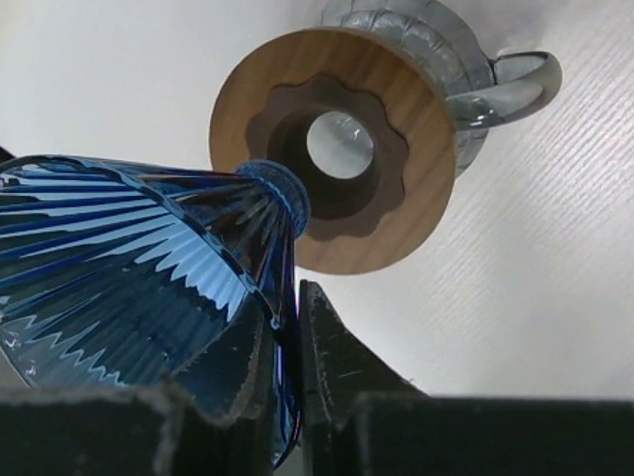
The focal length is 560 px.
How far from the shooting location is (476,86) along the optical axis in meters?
0.275

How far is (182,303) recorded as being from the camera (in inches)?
7.17

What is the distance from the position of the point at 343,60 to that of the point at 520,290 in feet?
0.641

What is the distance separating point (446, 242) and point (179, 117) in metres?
0.184

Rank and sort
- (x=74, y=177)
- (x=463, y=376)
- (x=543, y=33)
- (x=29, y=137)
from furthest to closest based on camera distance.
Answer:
(x=29, y=137), (x=463, y=376), (x=543, y=33), (x=74, y=177)

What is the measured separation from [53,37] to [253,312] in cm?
32.5

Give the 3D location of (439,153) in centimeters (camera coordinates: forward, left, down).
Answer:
(20.2, -4.4, -3.0)

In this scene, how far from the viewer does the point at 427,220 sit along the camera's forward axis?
0.214 metres

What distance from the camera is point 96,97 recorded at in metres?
0.367

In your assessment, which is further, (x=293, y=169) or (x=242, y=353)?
(x=293, y=169)

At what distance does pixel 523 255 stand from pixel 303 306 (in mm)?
232

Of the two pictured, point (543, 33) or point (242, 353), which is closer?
point (242, 353)

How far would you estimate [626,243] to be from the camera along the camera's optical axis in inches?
11.78

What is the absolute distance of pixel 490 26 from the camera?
0.273 metres

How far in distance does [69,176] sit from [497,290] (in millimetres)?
265

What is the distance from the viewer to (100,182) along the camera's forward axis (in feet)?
0.484

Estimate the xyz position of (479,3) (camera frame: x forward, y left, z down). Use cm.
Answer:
(27.0, -7.8, -11.3)

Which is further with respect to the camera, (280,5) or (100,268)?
(280,5)

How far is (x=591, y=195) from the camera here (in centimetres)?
29.3

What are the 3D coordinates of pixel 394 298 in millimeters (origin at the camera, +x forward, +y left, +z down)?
(362, -50, 38)

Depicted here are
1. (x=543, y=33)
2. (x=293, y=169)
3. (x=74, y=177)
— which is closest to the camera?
(x=74, y=177)

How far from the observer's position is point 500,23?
271 mm

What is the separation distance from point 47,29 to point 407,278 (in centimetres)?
28.3
